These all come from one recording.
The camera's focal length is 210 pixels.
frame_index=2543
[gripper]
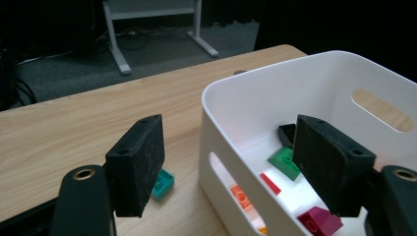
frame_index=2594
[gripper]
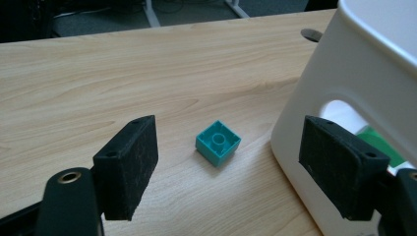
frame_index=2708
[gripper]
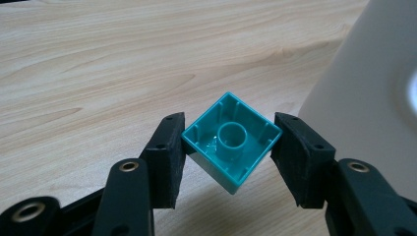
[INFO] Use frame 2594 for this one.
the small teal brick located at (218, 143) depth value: 21.3 centimeters.
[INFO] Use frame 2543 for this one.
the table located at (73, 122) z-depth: 34.7 centimeters.
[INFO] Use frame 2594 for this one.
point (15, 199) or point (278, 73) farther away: Point (278, 73).
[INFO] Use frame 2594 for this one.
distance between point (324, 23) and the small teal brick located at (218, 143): 39.8 centimeters.
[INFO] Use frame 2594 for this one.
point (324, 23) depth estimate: 44.5 centimeters.
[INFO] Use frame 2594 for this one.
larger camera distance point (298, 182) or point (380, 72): Point (298, 182).
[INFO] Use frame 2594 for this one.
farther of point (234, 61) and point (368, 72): Point (234, 61).
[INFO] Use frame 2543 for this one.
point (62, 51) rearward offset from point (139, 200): 154.0 centimeters.
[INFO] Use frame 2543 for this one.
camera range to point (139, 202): 7.2 centimeters.
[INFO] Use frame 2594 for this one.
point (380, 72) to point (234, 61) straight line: 23.5 centimeters.
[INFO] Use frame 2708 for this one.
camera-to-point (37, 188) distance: 13.3 centimeters.
